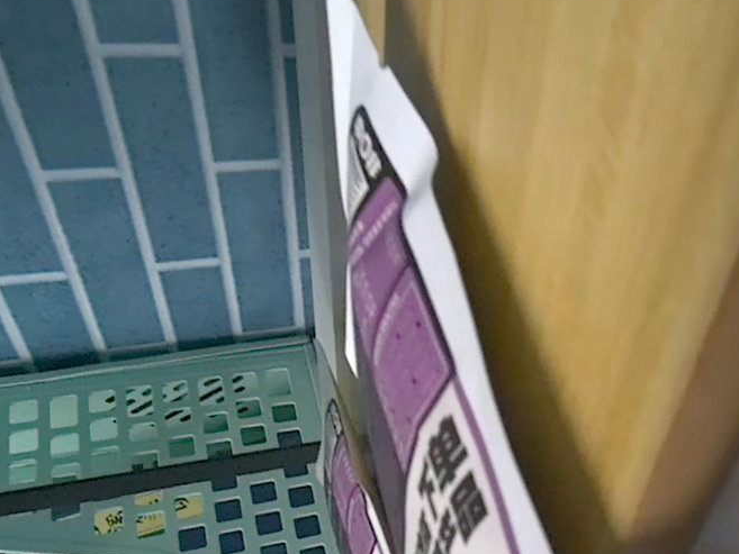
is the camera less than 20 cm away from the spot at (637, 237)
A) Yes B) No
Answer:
A)
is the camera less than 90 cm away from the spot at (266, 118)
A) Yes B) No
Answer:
A)
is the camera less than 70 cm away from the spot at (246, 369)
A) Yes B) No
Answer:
A)
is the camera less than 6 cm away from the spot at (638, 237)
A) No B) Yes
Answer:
A)
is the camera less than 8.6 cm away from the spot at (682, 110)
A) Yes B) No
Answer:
A)
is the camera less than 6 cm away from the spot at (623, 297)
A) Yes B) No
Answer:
B)
